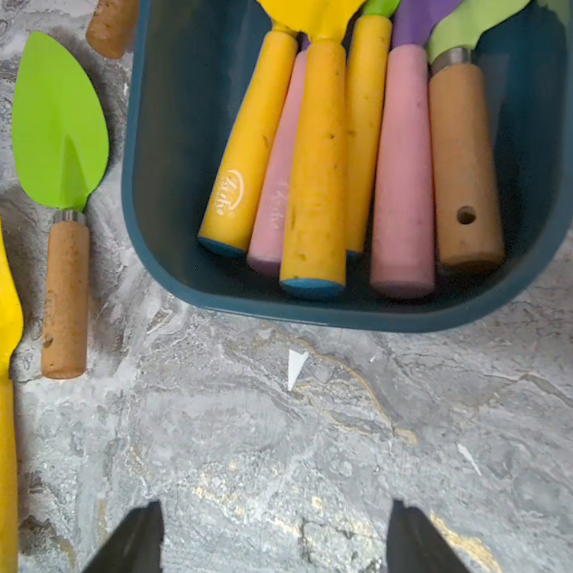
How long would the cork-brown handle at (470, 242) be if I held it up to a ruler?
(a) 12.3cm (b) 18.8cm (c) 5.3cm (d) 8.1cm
(d) 8.1cm
